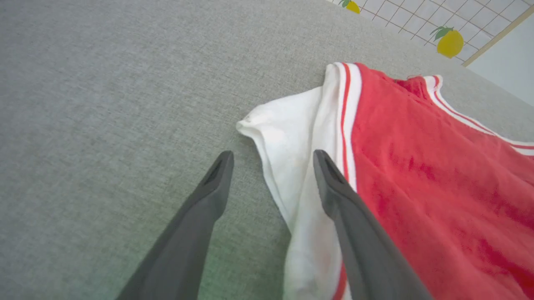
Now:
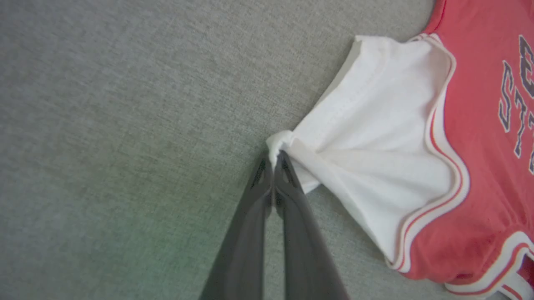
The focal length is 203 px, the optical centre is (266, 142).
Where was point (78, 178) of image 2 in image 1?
out of view
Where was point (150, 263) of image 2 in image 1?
out of view
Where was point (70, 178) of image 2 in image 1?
out of view
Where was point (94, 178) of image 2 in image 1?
out of view
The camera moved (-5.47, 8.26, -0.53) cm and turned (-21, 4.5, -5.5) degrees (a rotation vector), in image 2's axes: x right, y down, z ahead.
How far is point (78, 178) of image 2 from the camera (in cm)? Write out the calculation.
Same point in image 1: out of view, so can't triangulate
Estimated depth ≈ 8.3 cm
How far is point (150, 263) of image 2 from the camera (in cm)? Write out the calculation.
Same point in image 1: out of view, so can't triangulate
Estimated depth ≈ 9.1 cm
